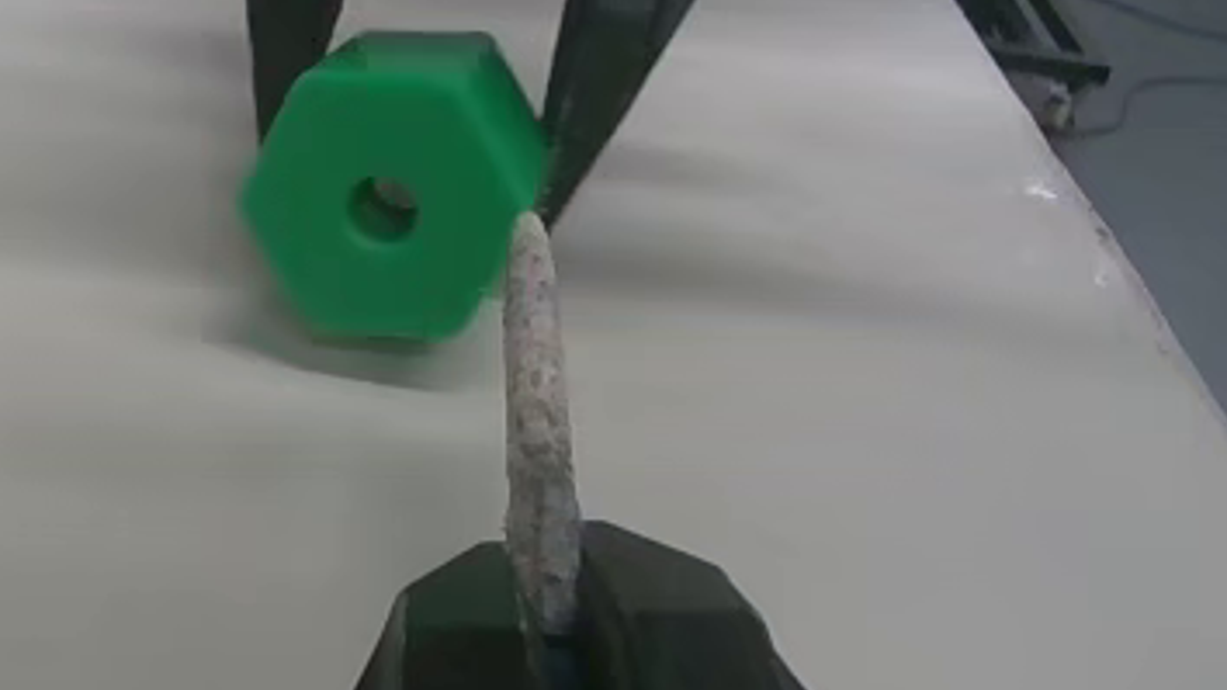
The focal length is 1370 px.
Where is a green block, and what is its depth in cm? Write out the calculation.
Pixel: (396, 178)
Endpoints: (325, 329), (464, 35)
Span in the image = √((464 - 325)² + (329 - 35)²) = 325 px
Physical span ≈ 3.7 cm
Distance = focal length · physical span / span in the image = 1370 · 3.7 / 325 = 15.6 cm
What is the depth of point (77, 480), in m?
0.136
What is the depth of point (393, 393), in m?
0.155
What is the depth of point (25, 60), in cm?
21.5
